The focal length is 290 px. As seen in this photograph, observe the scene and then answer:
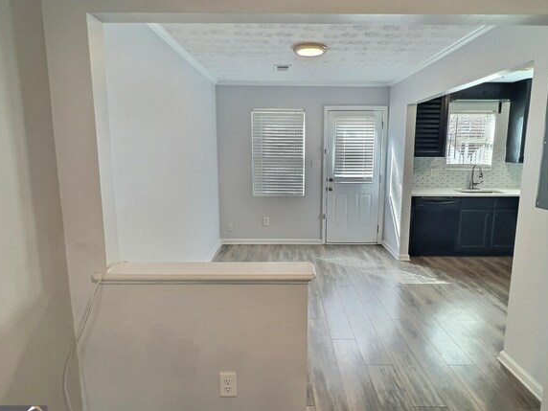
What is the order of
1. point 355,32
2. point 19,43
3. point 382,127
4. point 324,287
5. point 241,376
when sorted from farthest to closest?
point 382,127 > point 324,287 > point 355,32 > point 241,376 > point 19,43

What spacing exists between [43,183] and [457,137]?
16.5 feet

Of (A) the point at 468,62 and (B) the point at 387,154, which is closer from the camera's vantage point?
(A) the point at 468,62

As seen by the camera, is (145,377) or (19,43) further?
(145,377)

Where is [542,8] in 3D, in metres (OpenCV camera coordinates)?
(1.06, -0.78, 1.09)

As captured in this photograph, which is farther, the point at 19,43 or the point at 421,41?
the point at 421,41

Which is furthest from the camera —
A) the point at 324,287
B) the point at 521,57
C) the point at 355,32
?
the point at 324,287

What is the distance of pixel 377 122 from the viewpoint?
14.2ft

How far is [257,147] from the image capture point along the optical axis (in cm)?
445

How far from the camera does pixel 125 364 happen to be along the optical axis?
1.44 m

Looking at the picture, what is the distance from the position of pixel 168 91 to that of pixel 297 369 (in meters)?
2.29

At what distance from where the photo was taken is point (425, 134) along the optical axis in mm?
4017

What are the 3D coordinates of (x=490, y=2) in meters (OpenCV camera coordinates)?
(0.86, -0.81, 1.10)

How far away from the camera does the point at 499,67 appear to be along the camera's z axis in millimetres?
2001

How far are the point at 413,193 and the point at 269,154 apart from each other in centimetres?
214

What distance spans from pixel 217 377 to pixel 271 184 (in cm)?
334

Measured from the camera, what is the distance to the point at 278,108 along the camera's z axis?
434cm

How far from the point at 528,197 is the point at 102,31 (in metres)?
2.55

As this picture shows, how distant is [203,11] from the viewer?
116cm

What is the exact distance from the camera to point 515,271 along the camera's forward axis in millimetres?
1949

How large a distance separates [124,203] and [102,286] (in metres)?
0.56

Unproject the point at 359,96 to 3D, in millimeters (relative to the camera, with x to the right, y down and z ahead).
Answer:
(1304, -1657, 4302)

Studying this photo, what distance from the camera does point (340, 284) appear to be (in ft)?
10.7
